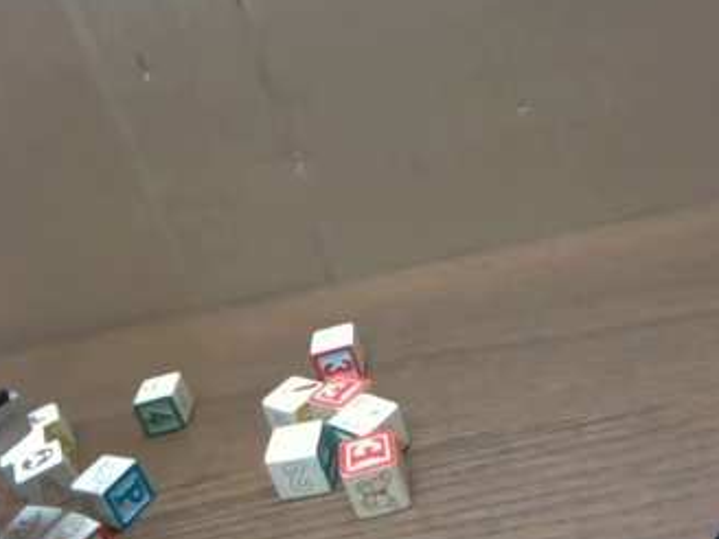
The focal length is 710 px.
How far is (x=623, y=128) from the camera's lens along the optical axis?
0.56 m

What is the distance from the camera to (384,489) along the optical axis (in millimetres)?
357

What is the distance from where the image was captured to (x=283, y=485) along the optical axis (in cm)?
39.1

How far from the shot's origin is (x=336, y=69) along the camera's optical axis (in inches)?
22.77

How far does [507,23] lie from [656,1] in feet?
0.35

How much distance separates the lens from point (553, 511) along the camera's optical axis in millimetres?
331

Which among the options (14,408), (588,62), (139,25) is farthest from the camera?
(139,25)

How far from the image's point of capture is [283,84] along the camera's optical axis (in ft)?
1.94

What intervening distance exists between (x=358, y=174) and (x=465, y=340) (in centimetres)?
19.1

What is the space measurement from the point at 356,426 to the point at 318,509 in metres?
0.05

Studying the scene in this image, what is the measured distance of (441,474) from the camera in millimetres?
379

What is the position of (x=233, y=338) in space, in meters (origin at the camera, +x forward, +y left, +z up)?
(0.609, 0.107, -0.059)

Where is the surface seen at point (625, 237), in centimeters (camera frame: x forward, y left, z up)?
(56.6, -21.3, 2.5)

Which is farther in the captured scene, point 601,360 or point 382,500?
point 601,360

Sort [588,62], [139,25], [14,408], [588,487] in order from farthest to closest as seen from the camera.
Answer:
[139,25], [588,62], [14,408], [588,487]

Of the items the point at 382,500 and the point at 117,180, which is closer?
the point at 382,500

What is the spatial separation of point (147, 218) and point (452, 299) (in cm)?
29.4

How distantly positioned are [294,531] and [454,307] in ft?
0.75

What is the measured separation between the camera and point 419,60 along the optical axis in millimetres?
565

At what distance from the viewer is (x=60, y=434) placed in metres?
0.50

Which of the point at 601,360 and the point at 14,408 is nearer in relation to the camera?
the point at 14,408

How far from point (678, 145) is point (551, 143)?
0.10 meters

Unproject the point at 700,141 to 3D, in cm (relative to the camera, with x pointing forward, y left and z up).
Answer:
(55.9, -26.9, 10.1)
